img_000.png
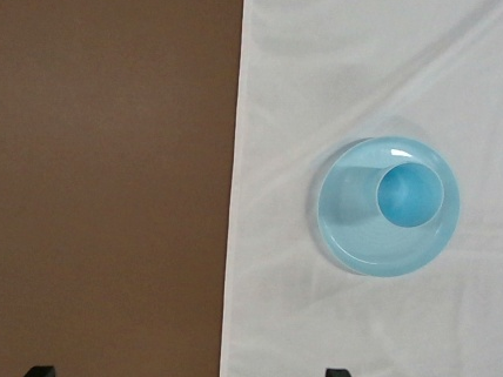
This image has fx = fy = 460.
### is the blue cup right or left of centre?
Right.

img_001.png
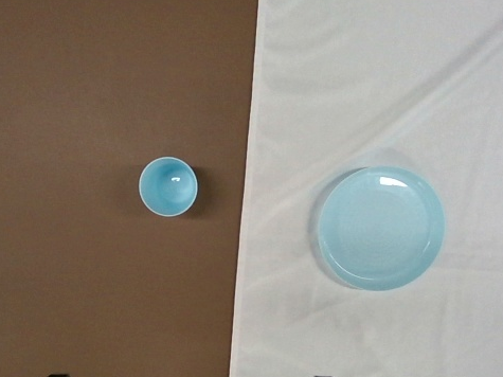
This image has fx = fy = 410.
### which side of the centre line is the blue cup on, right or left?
Left.

